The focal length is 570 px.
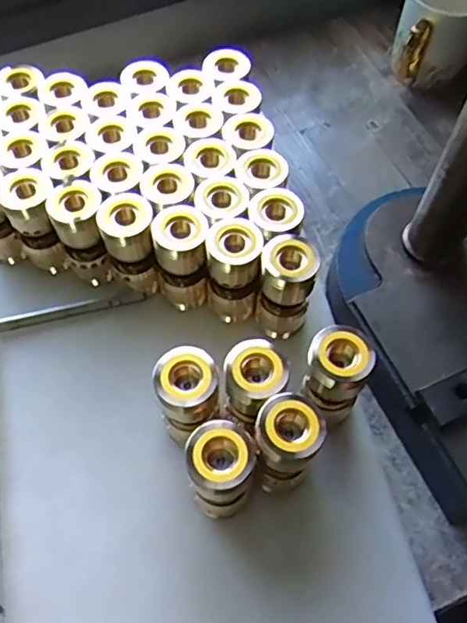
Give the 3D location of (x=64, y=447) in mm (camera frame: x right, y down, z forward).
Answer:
(-128, 103, 427)

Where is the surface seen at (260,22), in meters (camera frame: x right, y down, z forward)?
(0.038, -0.406, 0.795)

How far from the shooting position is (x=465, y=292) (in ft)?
1.46

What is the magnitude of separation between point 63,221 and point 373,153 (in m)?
0.32

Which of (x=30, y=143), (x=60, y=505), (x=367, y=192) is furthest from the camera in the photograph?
(x=367, y=192)

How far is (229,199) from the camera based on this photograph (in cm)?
43.6

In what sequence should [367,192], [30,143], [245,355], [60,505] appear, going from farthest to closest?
[367,192] → [30,143] → [60,505] → [245,355]

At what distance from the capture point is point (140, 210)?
425 millimetres

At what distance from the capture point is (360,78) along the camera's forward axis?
0.63 metres

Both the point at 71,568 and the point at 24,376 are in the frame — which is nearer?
the point at 71,568

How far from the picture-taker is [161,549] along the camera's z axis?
0.40m

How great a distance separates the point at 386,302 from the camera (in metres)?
0.43

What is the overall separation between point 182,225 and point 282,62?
0.33 meters

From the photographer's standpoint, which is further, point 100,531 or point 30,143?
point 30,143

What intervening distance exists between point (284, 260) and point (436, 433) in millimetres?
158

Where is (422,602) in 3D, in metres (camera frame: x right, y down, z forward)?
(0.124, 0.191, 0.378)

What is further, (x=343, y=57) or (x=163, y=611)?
(x=343, y=57)

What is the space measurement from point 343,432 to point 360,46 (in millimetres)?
467

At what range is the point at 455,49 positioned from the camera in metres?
0.59

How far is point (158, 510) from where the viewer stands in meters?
0.41

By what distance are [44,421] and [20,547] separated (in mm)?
89

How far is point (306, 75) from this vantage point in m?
0.63

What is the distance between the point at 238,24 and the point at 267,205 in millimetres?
491
